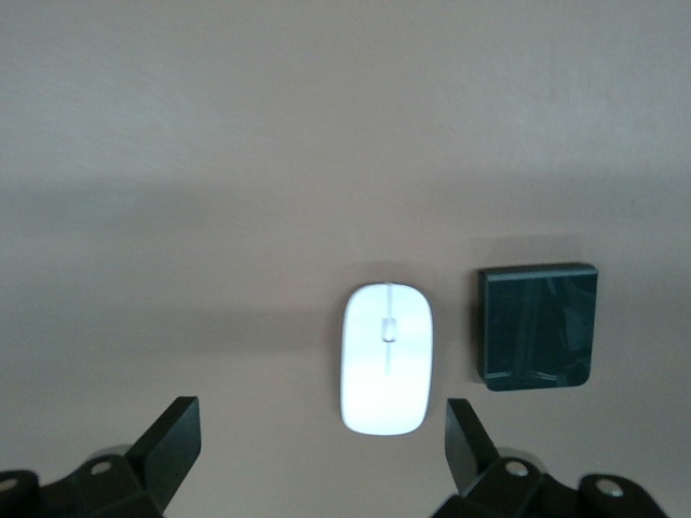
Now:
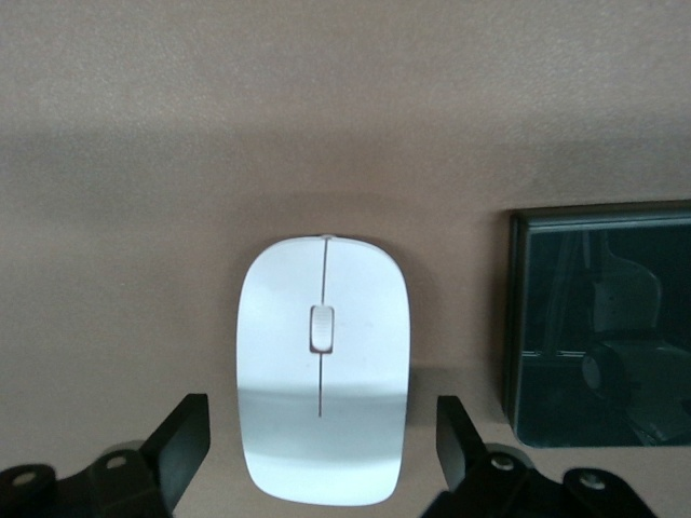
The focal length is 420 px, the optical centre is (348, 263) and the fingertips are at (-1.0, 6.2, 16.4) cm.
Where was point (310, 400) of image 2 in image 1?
[381, 368]
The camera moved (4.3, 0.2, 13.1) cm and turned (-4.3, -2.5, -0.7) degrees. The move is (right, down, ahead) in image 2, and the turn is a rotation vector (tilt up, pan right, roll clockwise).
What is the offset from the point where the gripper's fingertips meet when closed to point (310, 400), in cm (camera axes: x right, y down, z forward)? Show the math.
Same point in image 1: (381, 368)
Lens distortion: small
Corrected for the turn = (381, 368) rotated by (4.3, 2.5, 0.7) degrees = (398, 336)
Shift in x = 398 - 310 = 88 px
Pixels from centre = 398 - 348 = 50 px
Depth = (focal length * move right - pixels from centre * move ahead) / shift = (420 * 4.3 - 50 * 13.1) / 88 = (1806 - 655) / 88 = 1151 / 88 = 13.1 cm
Right of the camera = (x - centre x) * depth / focal length = (310 - 348) * 13.1 / 420 = -1.2 cm
Down from the camera = (y - centre y) * depth / focal length = (400 - 263) * 13.1 / 420 = 4.3 cm
From the fingertips = (right, down, depth) - fingertips = (-1.2, 4.3, 13.1) - (-1.0, 6.2, 16.4) = (-0.2, -1.9, -3.3) cm
Between the fingers? no
